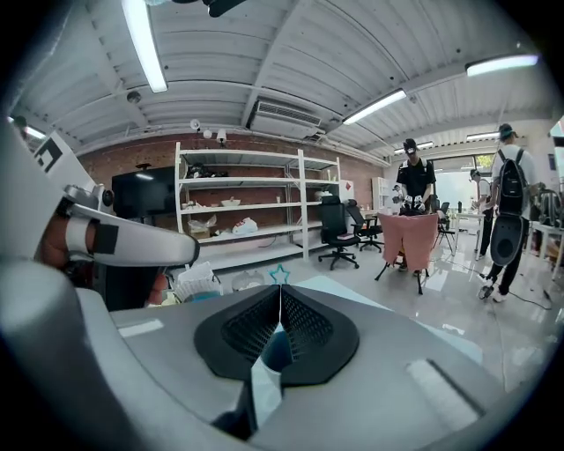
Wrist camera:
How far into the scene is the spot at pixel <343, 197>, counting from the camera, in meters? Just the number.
2.770
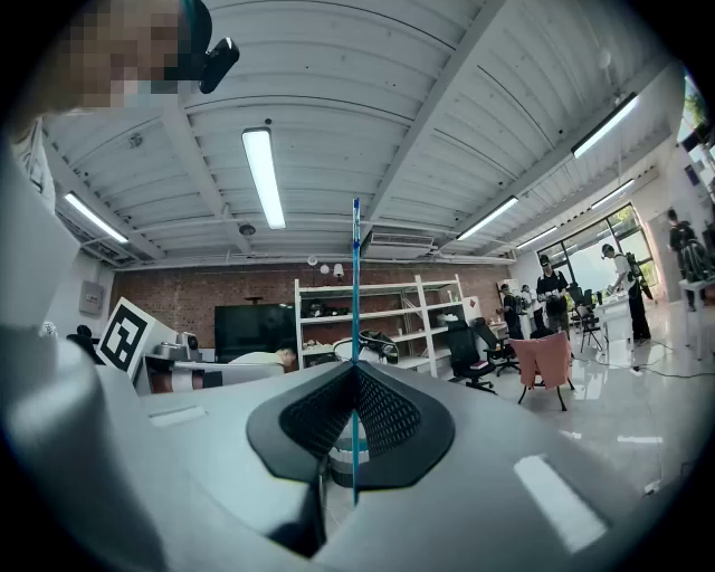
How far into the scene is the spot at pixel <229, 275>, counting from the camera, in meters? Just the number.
2.649
